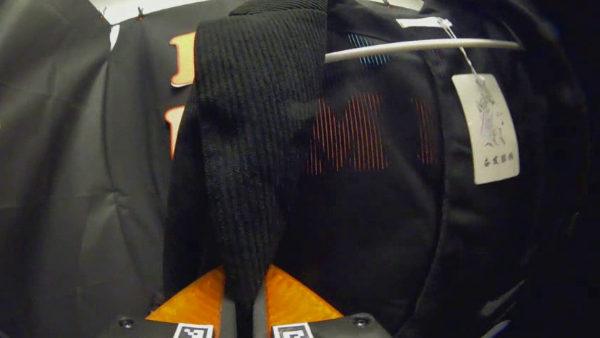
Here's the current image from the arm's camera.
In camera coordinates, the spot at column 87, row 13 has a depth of 414 mm.
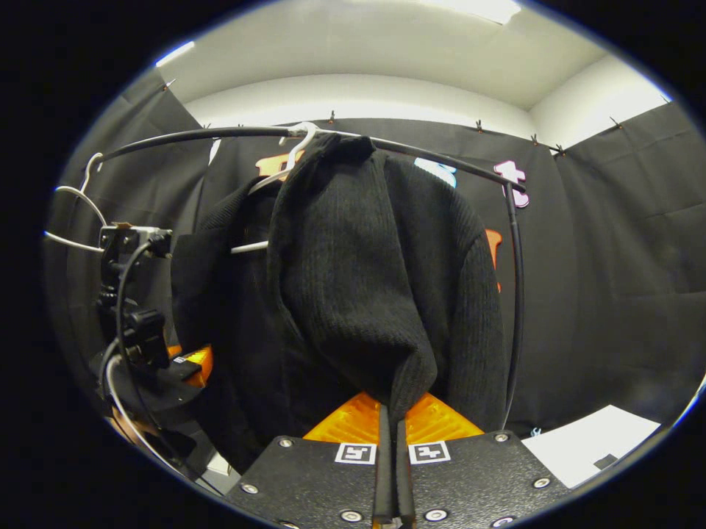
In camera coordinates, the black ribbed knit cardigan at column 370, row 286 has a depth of 121 mm.
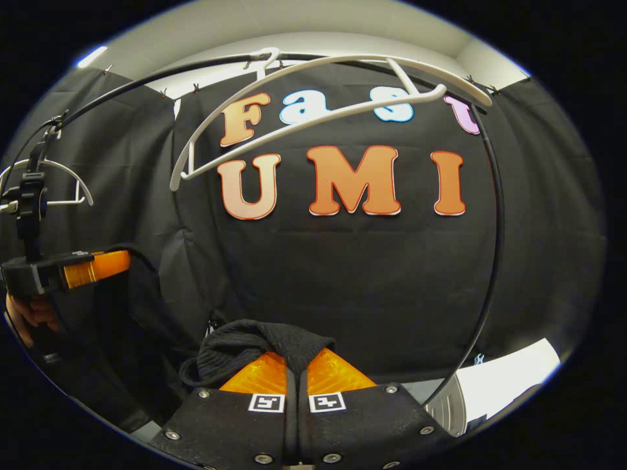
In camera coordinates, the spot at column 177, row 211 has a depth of 937 mm.
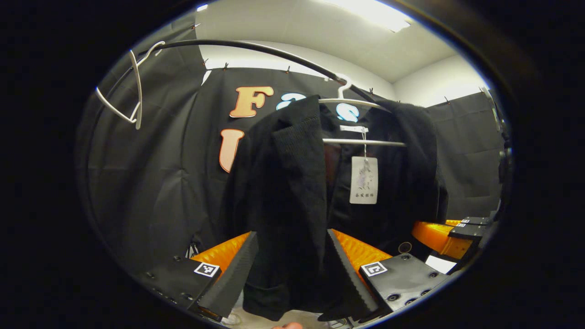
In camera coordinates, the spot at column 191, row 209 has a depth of 772 mm.
